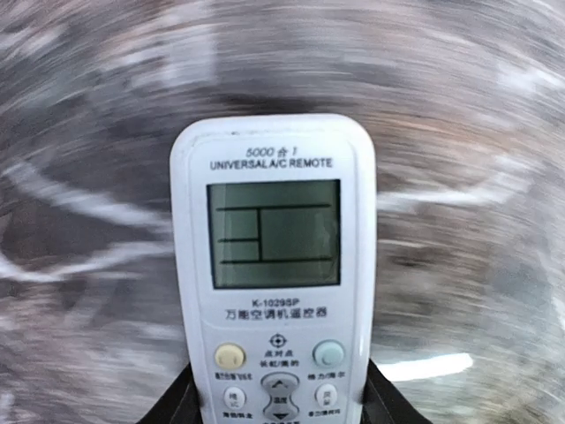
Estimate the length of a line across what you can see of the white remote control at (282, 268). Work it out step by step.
Physical span ≈ 4.7 cm
Edge pixels: (177, 268), (374, 268)
Span in the image = 374 - 177 = 197 px
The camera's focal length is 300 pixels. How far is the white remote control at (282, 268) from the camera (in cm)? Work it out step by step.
Depth = focal length * physical span / span in the image = 300 * 4.7 / 197 = 7.2 cm
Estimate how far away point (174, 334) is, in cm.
10.3
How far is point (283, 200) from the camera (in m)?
0.067
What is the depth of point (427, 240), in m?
0.107
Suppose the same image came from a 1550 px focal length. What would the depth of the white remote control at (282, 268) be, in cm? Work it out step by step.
Depth = focal length * physical span / span in the image = 1550 * 4.7 / 197 = 37.0 cm
